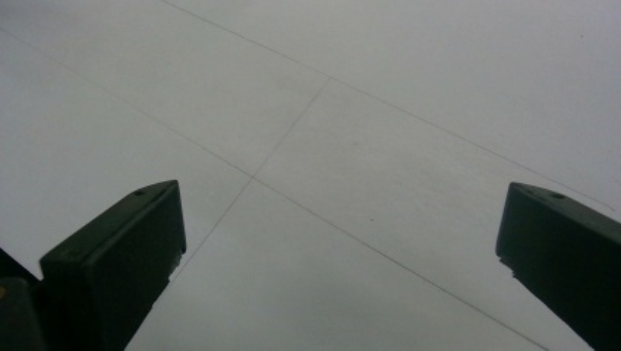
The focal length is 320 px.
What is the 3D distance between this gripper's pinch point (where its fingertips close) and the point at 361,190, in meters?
0.081

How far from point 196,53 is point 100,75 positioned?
71 mm

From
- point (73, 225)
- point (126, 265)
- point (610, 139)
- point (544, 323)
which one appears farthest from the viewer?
point (610, 139)

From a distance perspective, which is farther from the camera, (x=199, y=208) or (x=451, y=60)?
(x=451, y=60)

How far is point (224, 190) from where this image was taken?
0.627ft

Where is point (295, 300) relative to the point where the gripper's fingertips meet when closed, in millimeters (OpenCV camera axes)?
(-17, 59, 53)

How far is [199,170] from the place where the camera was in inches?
7.76

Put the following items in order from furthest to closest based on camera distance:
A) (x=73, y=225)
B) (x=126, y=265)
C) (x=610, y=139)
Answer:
1. (x=610, y=139)
2. (x=73, y=225)
3. (x=126, y=265)

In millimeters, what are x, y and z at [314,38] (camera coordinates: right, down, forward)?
(3, -105, 244)

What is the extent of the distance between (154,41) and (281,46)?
9.9 centimetres

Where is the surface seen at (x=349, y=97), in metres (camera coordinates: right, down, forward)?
(0.027, -0.054, 0.219)

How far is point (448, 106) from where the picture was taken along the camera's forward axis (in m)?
0.216

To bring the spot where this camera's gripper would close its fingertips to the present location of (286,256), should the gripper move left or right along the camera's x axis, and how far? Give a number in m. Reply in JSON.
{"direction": "left", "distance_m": 0.022}

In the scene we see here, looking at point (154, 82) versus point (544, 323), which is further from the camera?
point (154, 82)

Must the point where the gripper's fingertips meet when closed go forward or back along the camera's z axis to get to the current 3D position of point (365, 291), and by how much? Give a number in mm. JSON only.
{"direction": "forward", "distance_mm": 54}

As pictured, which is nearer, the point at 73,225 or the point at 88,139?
the point at 73,225

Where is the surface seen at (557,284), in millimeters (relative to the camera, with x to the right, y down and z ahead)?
(56, 25, 72)

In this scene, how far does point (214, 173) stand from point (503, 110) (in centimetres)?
19.4

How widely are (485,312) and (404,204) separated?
6.8 cm

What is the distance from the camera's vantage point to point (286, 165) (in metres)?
0.198

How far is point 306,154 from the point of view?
201 mm

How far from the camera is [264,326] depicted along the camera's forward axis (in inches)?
6.29

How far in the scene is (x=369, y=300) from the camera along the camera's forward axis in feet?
0.539

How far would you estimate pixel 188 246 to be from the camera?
0.177 metres

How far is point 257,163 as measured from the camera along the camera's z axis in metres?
0.199

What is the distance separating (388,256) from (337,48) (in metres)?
0.156

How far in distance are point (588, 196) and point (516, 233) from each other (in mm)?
151
